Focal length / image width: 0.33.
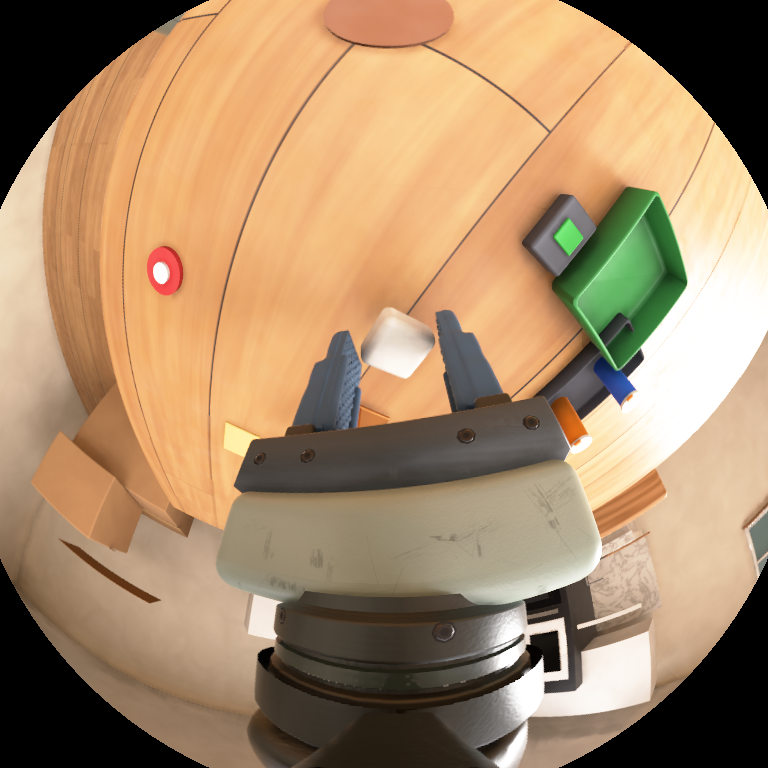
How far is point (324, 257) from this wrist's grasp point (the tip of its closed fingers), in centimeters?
7.8

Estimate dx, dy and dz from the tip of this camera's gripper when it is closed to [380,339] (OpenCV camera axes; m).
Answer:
(-0.009, 0.001, -0.009)

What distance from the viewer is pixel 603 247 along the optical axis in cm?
11.2

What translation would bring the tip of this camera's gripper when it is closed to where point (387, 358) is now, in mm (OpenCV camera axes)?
(-5, 11, 0)

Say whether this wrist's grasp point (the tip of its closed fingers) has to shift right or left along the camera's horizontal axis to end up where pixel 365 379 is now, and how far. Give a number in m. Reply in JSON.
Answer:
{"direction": "left", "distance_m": 0.024}

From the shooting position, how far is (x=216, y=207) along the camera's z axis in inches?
4.89

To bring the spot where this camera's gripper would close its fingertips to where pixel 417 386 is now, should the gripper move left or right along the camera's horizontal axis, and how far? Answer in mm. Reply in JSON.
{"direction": "right", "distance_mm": 23}

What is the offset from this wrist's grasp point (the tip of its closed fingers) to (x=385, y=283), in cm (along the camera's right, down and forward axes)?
(-0.6, -4.4, 1.8)

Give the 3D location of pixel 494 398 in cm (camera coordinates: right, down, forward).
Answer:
(3.6, 0.5, 7.7)

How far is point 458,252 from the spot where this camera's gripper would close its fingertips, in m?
0.08

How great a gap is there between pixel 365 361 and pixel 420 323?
0.133ft

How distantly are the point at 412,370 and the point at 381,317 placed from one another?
0.04 metres

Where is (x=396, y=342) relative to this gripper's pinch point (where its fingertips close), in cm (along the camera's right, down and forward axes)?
(0.0, 0.3, -0.8)

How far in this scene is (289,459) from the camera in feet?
0.22

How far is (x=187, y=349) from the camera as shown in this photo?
205 millimetres

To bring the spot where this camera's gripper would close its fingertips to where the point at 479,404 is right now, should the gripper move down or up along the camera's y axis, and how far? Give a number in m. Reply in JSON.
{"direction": "down", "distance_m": 0.033}

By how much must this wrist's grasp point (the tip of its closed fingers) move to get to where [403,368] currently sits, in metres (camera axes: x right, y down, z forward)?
(0.005, 0.017, 0.006)

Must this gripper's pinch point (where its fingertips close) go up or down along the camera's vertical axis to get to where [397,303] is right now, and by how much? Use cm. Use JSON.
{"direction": "up", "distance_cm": 3.2}

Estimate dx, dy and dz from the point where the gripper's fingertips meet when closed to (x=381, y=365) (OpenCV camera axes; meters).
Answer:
(-0.009, 0.015, 0.003)

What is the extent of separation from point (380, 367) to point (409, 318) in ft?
0.11
